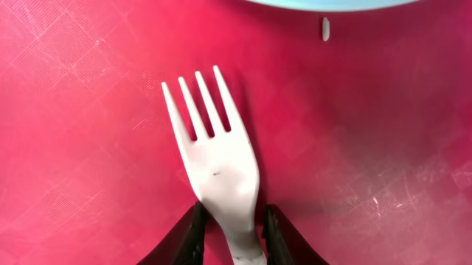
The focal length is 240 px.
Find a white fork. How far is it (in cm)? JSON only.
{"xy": [218, 158], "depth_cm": 8.3}
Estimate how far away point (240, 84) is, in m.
0.083
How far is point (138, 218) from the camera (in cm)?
9.4
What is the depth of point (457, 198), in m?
0.106
